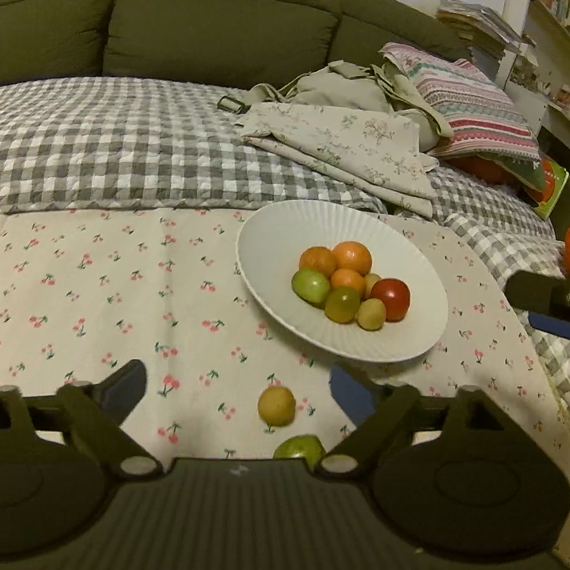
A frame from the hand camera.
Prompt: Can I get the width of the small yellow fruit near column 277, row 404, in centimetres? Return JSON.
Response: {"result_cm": 2.6}

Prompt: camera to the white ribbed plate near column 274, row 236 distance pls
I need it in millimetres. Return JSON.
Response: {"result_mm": 334}

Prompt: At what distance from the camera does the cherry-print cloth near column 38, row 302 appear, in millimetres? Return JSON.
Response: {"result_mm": 263}

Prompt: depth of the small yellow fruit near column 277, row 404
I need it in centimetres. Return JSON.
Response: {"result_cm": 21.5}

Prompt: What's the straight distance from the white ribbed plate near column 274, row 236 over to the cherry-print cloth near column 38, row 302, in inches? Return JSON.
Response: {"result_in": 9.1}

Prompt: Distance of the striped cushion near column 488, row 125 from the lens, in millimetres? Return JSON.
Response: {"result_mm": 485}

